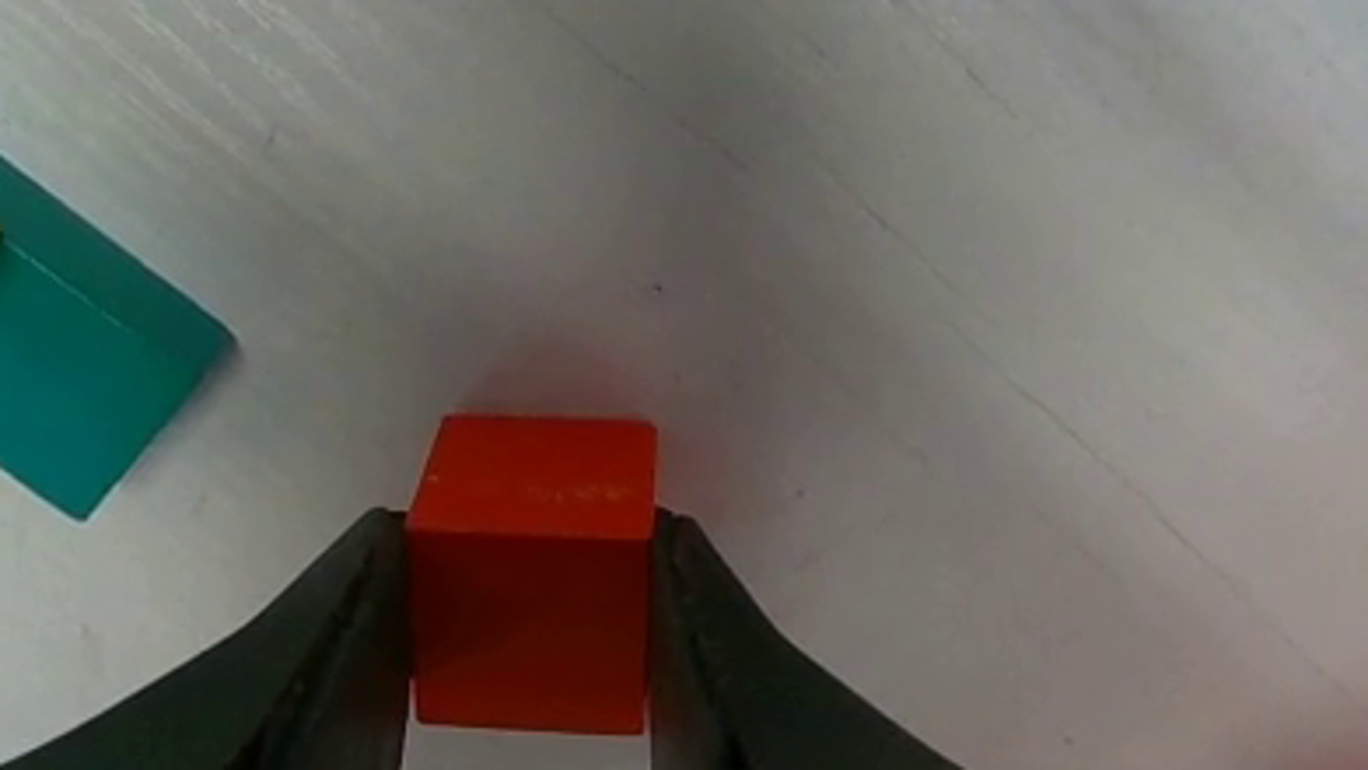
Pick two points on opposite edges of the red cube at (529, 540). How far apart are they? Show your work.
Physical span ~ 3.4 cm
Opposite edges: (520, 730), (536, 419)
Span in pixels = sqrt((536 - 520)**2 + (730 - 419)**2) = 311 px
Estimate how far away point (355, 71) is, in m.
0.14
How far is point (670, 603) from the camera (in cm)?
11.4
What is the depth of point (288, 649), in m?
0.10
